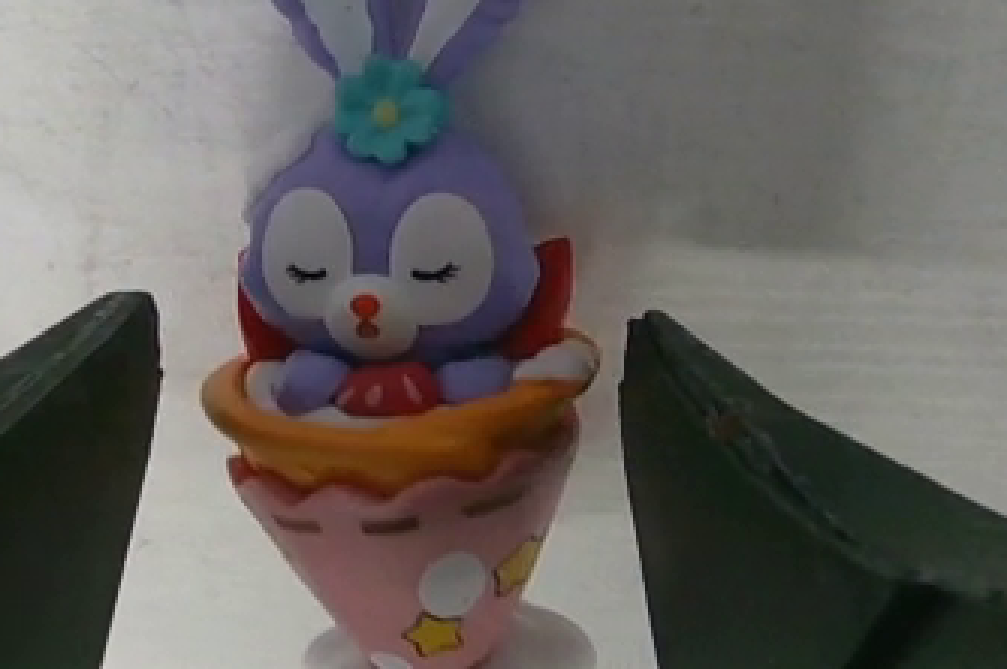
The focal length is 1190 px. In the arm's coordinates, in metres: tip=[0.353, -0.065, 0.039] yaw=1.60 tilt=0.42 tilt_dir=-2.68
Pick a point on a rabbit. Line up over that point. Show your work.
Rabbit: at (393, 257)
Going straight down, the gripper lands at: (385, 330)
Error right in the image ≈ 0.001 m
Error up in the image ≈ 0.010 m
Image right, in the arm's axes = (cos(yaw), sin(yaw)) = (cos(1.60), sin(1.60)) = (-0.029, 1.000)
Image up, in the arm's axes = (-sin(yaw), cos(yaw)) = (-1.000, -0.029)
Move = error right * image right + error up * image up = 0.001 * (-0.029, 1.000) + 0.010 * (-1.000, -0.029) = (-0.010, 0.001) m
Target = tip + move = (0.353, -0.065) + (-0.010, 0.001) = (0.343, -0.064) m
Distance to move = sqrt((-0.010)^2 + 0.001^2) = 0.010 m
Lined up to begin with (within 0.02 m)? 0.010 < 0.02, so yes
